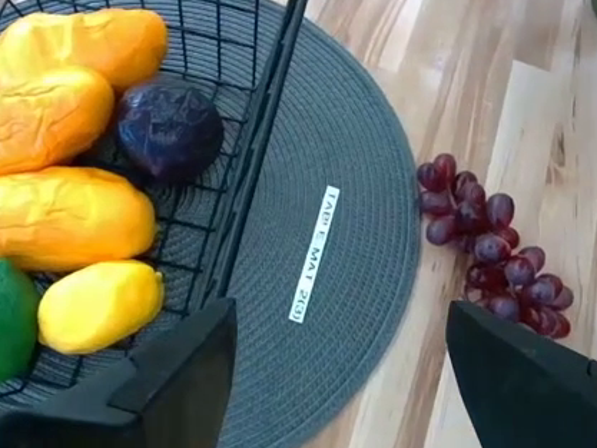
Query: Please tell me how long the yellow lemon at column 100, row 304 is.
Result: 0.070 m
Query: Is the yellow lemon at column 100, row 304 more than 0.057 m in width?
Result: No
